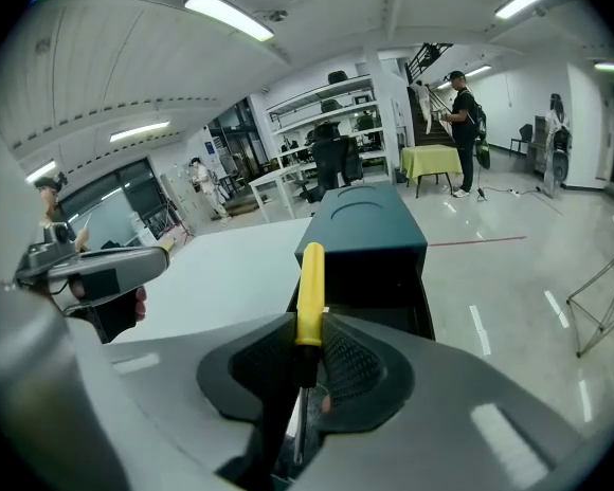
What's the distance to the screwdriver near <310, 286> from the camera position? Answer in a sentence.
The depth of the screwdriver near <310, 286> is 11.5 centimeters.
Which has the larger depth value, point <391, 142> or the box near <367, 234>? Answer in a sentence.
As for point <391, 142> and the box near <367, 234>, the farther away is point <391, 142>.
